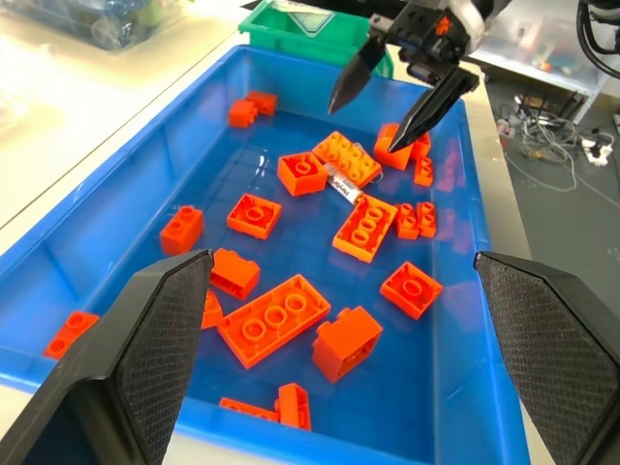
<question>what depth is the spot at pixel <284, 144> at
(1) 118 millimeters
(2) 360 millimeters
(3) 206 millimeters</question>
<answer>(2)</answer>
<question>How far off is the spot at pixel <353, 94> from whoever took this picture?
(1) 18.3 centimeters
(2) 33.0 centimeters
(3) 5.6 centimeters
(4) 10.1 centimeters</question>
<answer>(2)</answer>
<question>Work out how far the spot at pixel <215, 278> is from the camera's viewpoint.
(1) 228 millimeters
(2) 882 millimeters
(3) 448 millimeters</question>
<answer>(1)</answer>
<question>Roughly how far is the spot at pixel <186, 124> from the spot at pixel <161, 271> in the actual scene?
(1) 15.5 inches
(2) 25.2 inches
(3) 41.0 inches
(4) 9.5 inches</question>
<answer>(4)</answer>
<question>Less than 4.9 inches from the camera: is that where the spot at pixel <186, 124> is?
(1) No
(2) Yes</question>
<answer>(1)</answer>
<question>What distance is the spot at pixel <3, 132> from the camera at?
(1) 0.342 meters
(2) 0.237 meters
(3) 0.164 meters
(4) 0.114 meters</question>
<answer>(1)</answer>
